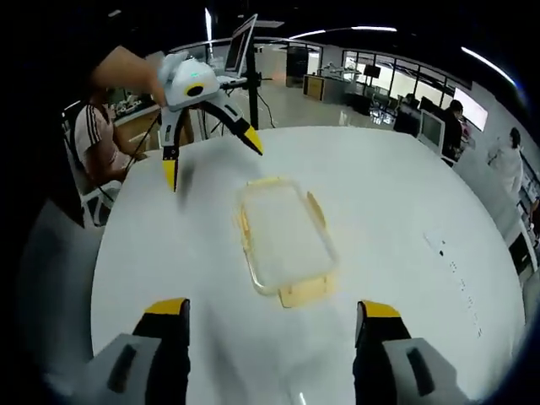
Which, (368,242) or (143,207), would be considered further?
(143,207)

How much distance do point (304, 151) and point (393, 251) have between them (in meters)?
0.292

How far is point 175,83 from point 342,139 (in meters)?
0.458

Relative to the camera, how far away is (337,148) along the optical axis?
0.422 meters

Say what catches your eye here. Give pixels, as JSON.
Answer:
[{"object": "seated person", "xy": [97, 139]}]

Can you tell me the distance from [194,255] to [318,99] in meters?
5.040

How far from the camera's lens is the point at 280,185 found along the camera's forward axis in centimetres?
30.8

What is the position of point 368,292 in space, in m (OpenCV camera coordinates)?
(0.119, 0.095, 0.181)

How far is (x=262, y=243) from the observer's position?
0.229 meters

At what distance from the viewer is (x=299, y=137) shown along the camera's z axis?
0.451m

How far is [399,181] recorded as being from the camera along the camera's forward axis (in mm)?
338

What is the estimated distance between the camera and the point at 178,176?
0.330m

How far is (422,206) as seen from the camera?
0.939ft

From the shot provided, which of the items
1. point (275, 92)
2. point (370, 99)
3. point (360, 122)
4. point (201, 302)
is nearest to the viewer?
point (201, 302)

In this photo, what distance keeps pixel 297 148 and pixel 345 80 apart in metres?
5.218

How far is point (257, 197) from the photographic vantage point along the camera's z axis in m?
0.286

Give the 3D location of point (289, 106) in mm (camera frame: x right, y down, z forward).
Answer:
(412, -2426, 3410)

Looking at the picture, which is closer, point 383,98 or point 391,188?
point 391,188
